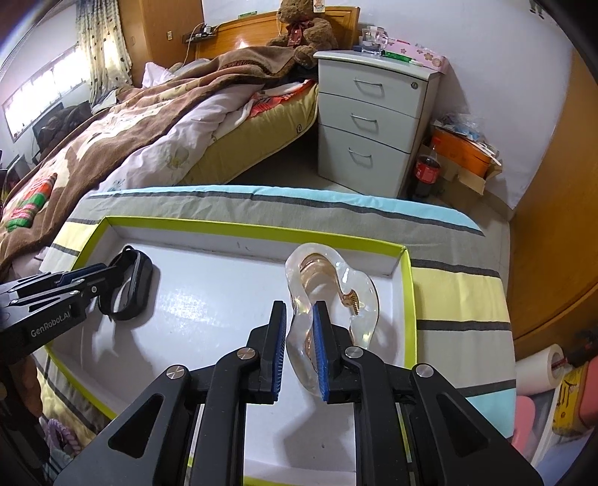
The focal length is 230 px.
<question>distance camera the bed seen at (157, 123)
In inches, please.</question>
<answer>Looks like 21.8 inches.</answer>
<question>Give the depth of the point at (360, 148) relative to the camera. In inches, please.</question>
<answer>That's 31.2 inches.</answer>
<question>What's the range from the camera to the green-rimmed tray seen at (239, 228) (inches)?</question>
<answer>It's about 6.2 inches away.</answer>
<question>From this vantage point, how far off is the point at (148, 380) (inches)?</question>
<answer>The point at (148, 380) sits about 4.6 inches away.</answer>
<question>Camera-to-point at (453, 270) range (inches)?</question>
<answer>The camera is 6.4 inches from the point at (453, 270).</answer>
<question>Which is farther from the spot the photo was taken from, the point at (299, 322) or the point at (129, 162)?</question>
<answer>The point at (129, 162) is more distant.</answer>
